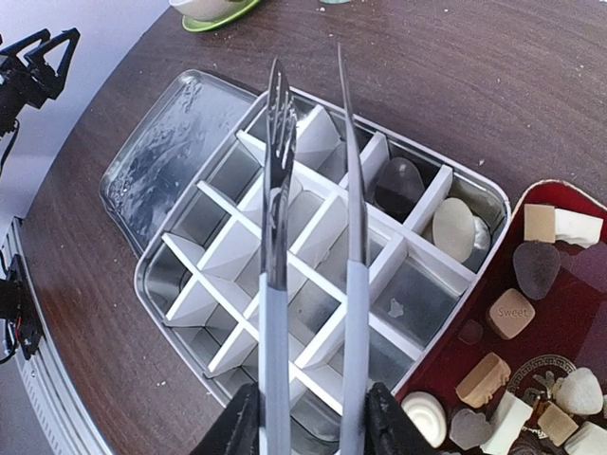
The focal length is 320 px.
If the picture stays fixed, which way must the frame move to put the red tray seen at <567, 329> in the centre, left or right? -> right
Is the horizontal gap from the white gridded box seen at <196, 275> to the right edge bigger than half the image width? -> yes
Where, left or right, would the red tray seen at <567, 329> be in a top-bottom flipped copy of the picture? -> right
